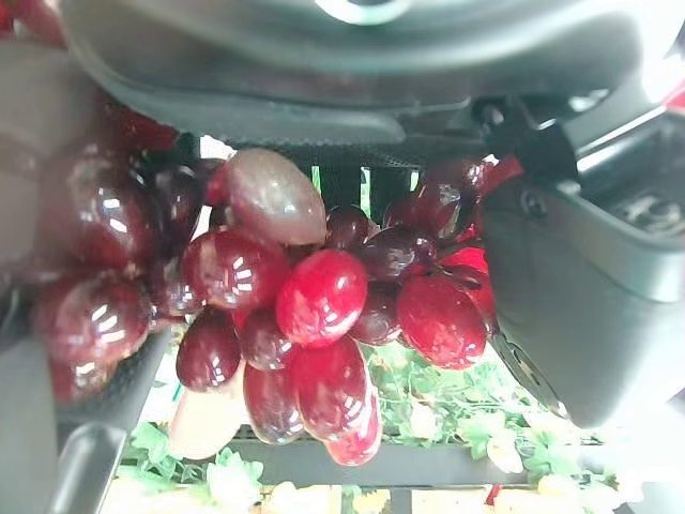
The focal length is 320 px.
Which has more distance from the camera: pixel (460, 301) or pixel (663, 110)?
pixel (460, 301)
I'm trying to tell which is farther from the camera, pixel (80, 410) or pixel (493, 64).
pixel (80, 410)
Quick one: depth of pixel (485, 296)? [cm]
8.5 centimeters
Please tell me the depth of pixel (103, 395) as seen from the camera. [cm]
8.8 centimeters
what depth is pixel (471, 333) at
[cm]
8.0 centimeters
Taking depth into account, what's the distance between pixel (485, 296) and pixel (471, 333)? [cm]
1.1 centimeters
